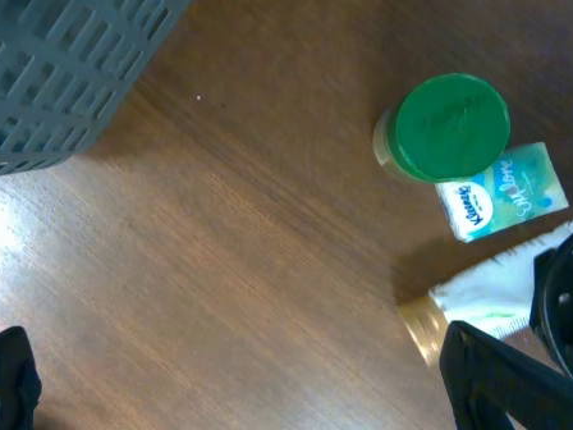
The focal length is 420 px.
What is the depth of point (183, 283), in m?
0.370
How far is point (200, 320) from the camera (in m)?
0.369
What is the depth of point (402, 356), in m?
0.344
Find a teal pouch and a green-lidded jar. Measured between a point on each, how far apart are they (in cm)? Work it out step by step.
Teal pouch: pixel (513, 193), depth ≈ 29.8 cm
Green-lidded jar: pixel (441, 135), depth ≈ 25.2 cm
Difference across the image ≈ 8.2 cm
Depth difference = 29.8 - 25.2 = 4.6 cm
Distance = √(difference across the image² + depth difference²) = √(8.2² + 4.6²) = 9.4 cm
